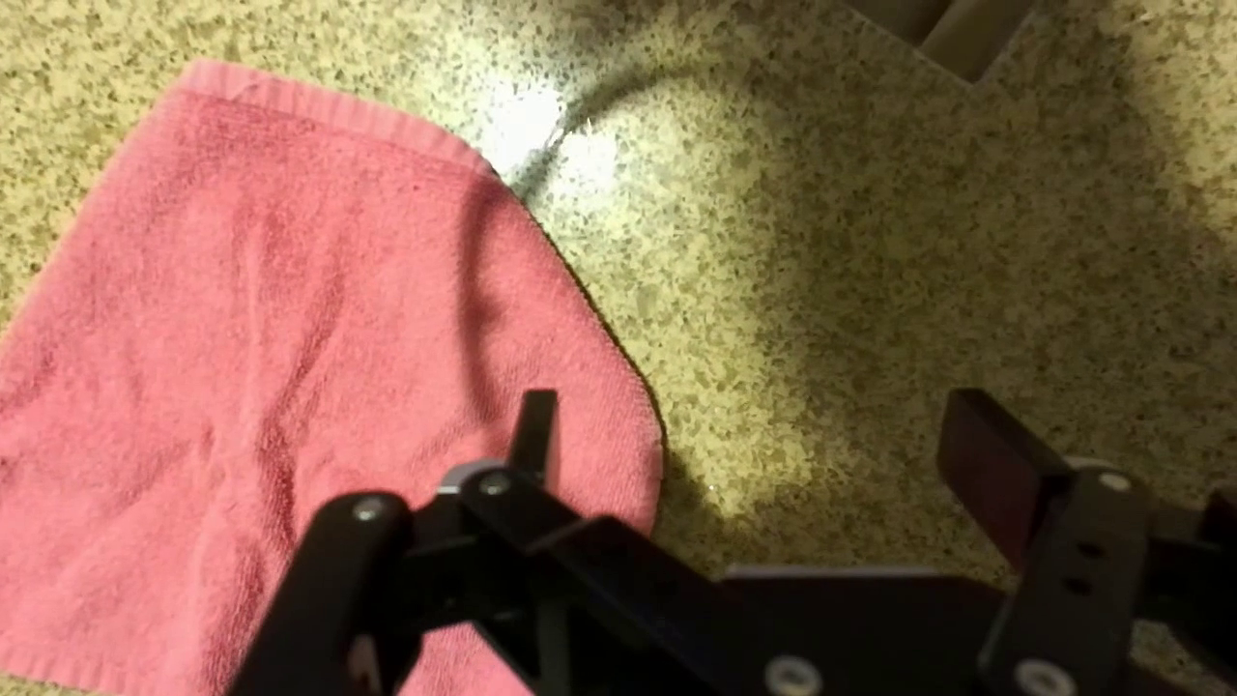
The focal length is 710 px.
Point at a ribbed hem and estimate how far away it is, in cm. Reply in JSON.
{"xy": [225, 80], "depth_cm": 26.6}
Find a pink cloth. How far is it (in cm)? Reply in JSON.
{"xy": [302, 310], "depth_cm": 28.4}
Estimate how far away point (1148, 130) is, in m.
0.256
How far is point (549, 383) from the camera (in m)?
0.275
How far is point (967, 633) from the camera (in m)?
0.086
